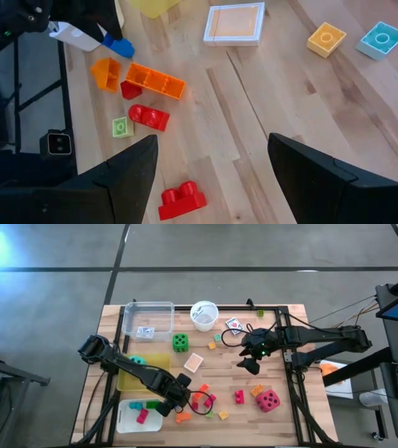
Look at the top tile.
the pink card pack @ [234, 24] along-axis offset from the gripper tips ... 26 cm
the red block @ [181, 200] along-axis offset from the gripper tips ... 12 cm
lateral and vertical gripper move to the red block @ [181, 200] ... 3 cm to the left and 16 cm down
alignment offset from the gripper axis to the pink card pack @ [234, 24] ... 5 cm to the right and 7 cm up
